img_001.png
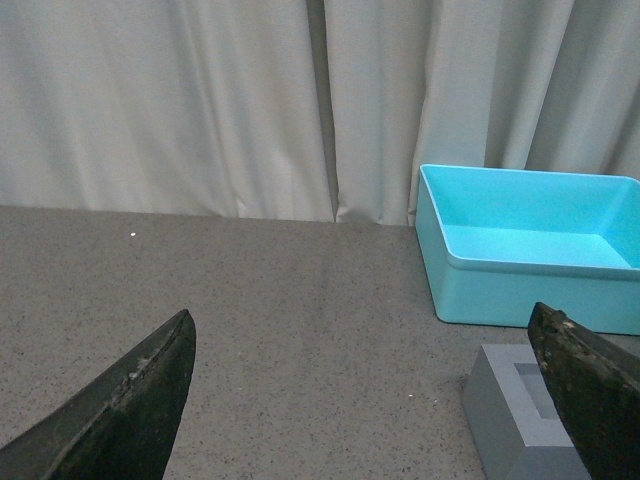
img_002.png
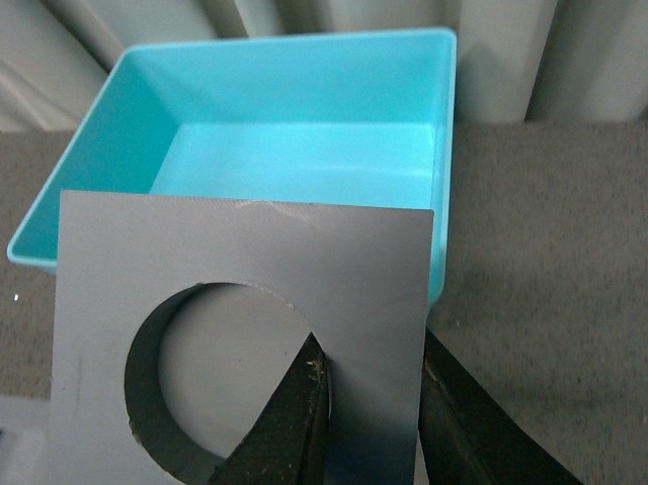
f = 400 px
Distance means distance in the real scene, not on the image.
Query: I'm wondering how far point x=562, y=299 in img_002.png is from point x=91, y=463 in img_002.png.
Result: 321 millimetres
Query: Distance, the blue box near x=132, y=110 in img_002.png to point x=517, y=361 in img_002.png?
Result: 424 millimetres
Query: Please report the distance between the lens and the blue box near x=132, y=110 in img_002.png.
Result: 411 millimetres
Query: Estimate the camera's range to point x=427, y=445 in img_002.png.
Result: 82 millimetres
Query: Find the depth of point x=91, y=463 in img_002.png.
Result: 94 millimetres
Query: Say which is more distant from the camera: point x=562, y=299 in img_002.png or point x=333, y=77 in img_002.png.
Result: point x=333, y=77 in img_002.png
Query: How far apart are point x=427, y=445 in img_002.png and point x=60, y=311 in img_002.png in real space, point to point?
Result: 89 millimetres
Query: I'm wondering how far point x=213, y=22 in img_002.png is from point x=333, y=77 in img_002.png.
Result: 125 millimetres
